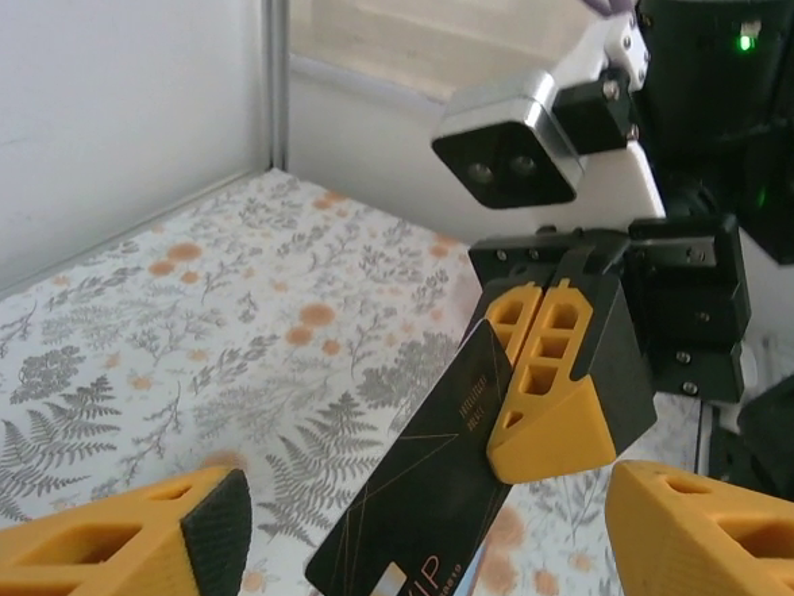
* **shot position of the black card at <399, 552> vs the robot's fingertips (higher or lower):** lower
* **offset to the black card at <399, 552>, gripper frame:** 0.7 centimeters left, then 4.9 centimeters down, then 2.6 centimeters forward
